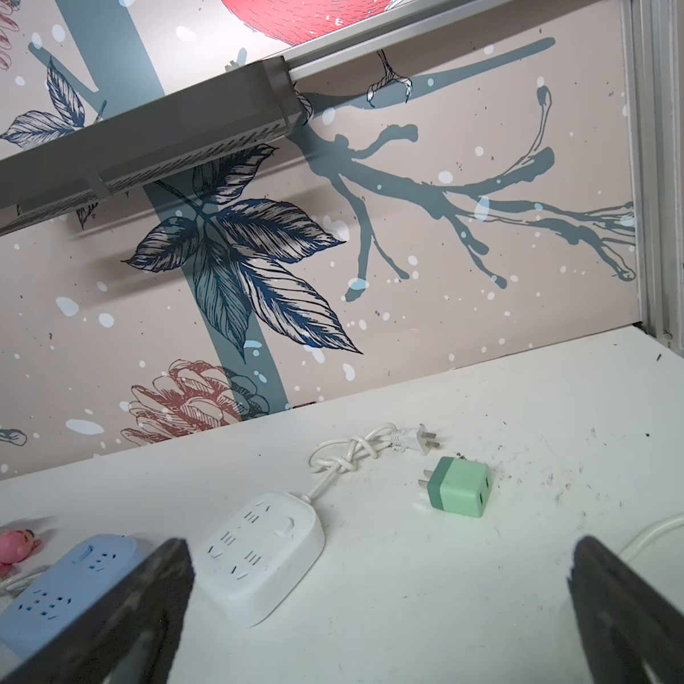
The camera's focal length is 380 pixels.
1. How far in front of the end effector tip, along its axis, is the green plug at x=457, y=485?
Approx. 17.7 centimeters.
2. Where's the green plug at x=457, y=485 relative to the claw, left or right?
I'd say right.
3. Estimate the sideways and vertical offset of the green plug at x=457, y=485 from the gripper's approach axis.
The gripper should go 6.8 centimeters right and 16.7 centimeters down.
